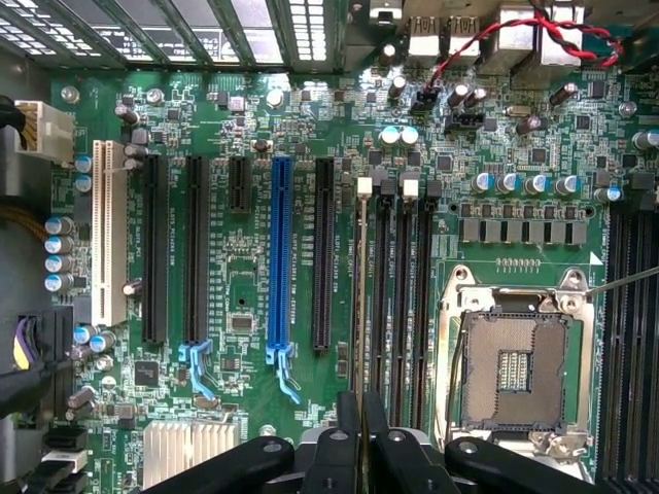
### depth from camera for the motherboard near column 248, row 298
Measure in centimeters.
20.2

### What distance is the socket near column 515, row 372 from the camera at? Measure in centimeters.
20.0

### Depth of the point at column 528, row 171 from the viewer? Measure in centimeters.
19.8

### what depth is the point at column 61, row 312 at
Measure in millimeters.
195

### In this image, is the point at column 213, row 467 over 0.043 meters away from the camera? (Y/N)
Y.

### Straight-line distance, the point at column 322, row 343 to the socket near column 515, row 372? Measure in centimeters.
9.7

